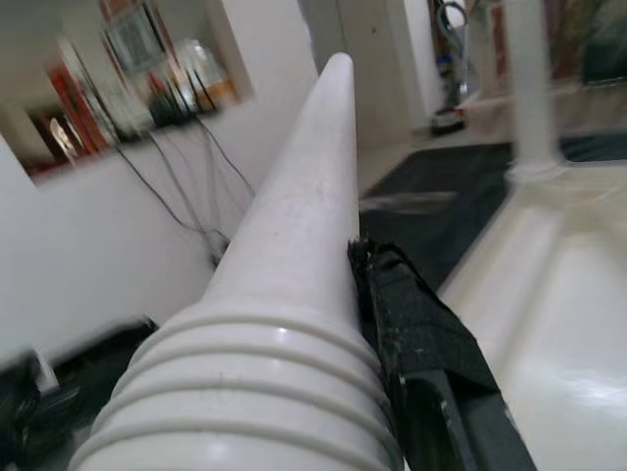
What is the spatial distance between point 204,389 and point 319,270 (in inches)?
1.23

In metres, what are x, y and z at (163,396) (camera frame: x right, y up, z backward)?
(-0.027, -0.029, -0.071)

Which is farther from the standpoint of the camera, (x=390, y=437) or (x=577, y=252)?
(x=577, y=252)

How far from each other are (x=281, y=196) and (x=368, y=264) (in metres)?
0.03

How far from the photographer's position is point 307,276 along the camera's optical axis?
8.0 centimetres

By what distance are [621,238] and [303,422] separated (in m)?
0.39

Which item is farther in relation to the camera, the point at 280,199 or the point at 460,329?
the point at 280,199

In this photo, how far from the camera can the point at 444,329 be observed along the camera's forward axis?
67mm

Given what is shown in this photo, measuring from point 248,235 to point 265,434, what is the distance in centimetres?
4.5

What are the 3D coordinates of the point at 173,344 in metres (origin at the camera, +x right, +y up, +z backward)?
(-0.027, -0.021, -0.075)

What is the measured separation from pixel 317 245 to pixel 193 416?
4.2cm

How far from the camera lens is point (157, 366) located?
0.07 m

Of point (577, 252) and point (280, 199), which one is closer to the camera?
point (280, 199)

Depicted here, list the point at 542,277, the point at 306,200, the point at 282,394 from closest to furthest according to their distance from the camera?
1. the point at 282,394
2. the point at 306,200
3. the point at 542,277

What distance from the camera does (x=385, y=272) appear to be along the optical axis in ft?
0.26

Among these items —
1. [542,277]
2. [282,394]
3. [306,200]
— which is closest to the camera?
[282,394]

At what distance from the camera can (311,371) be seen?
0.227 ft

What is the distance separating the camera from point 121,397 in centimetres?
7.4

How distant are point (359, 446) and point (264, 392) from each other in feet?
0.06

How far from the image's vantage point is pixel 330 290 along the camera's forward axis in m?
0.08

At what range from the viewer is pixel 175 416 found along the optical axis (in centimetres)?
6.7

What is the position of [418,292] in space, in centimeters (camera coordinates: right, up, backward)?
(1.9, -1.1, -7.1)

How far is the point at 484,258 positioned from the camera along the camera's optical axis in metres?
0.36
